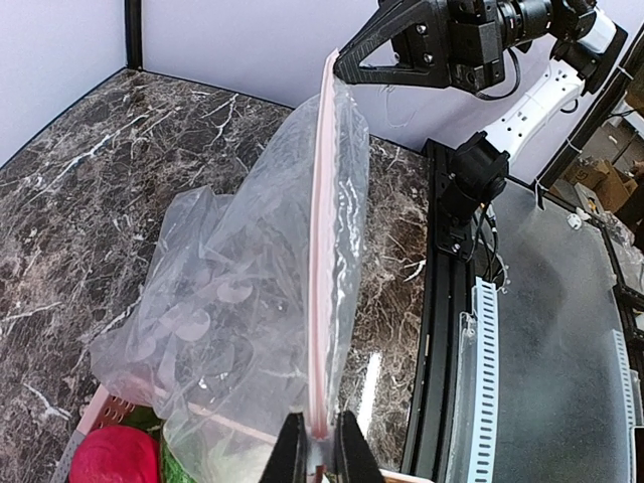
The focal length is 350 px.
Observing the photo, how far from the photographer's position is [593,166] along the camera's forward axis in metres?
2.33

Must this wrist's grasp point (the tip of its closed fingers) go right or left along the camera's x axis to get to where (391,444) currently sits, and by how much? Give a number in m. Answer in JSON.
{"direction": "right", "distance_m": 0.082}

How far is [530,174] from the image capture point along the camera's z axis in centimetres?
67.6

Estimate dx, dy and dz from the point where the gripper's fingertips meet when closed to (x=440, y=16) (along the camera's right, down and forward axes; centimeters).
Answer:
(7.8, -19.8, 8.5)

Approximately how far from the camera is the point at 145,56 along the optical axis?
2.285 feet

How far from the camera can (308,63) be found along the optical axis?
636 mm

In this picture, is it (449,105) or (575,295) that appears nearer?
(575,295)

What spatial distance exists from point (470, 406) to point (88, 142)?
0.69 metres

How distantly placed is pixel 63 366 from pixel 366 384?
13.21 inches

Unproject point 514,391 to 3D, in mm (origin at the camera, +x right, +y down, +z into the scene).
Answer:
(272, 201, 382)

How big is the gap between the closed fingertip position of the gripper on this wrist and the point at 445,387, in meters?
0.35

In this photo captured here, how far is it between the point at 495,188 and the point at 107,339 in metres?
0.53

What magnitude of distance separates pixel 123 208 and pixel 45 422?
29.2 cm

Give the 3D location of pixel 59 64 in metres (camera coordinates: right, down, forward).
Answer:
(-0.486, -0.341, 0.475)

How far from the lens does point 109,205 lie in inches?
16.57

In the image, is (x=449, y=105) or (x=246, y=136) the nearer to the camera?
(x=246, y=136)

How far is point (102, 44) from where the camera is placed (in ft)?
1.86

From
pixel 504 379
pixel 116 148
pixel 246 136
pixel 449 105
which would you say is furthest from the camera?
pixel 449 105

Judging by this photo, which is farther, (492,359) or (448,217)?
(448,217)

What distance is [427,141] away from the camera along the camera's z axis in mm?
698

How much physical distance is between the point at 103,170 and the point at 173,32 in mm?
407

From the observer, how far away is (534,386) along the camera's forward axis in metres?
0.39

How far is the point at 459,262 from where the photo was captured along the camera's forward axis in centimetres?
50.0

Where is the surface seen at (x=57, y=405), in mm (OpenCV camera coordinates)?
(-264, 167, 262)

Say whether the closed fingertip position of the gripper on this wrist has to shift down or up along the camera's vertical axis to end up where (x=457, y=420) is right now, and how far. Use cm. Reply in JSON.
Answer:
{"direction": "down", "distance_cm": 15.5}

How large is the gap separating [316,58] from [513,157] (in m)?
0.42

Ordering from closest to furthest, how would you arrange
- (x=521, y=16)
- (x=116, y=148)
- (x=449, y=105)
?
(x=521, y=16), (x=116, y=148), (x=449, y=105)
